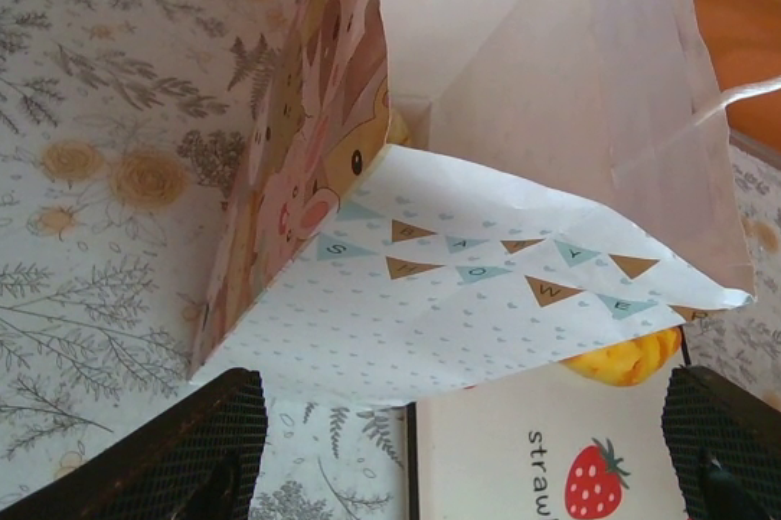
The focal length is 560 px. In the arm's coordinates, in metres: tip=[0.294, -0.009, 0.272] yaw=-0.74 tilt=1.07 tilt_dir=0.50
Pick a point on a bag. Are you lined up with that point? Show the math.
Bag: at (542, 72)
Where the gripper would land, going straight down: (213, 477)
Error right in the image: about 0.097 m
Error up in the image: about 0.180 m
Image right, in the arm's axes = (cos(yaw), sin(yaw)) = (cos(-0.74), sin(-0.74)) = (0.738, -0.674)
Image up, in the arm's axes = (-sin(yaw), cos(yaw)) = (0.674, 0.738)
Move = error right * image right + error up * image up = 0.097 * (0.738, -0.674) + 0.180 * (0.674, 0.738) = (0.193, 0.067) m
Goal = tip + move = (0.294, -0.009) + (0.193, 0.067) = (0.487, 0.058) m
Distance to move = sqrt(0.193^2 + 0.067^2) = 0.204 m
Lined up (within 0.02 m)? 0.204 >= 0.02, so no
